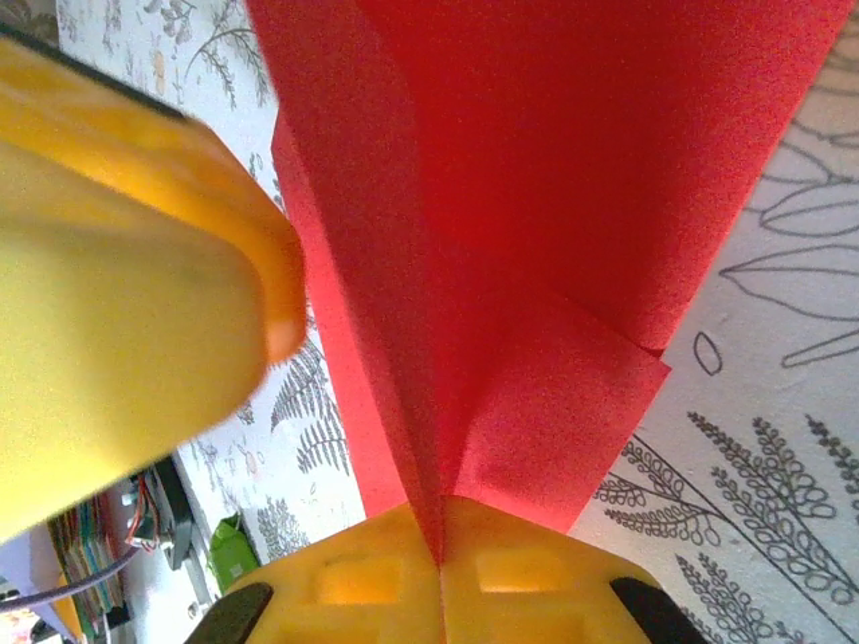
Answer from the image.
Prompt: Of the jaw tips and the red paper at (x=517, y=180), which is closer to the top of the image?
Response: The red paper at (x=517, y=180).

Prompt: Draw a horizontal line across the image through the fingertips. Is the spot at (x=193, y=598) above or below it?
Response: Below.

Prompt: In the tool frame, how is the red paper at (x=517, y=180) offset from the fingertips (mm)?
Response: Right by 12 mm; up by 57 mm; forward by 16 mm.

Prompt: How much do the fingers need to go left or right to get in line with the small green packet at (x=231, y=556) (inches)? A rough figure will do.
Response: Left by 4 in.

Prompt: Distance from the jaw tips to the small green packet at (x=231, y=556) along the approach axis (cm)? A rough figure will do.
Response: Around 10 cm.

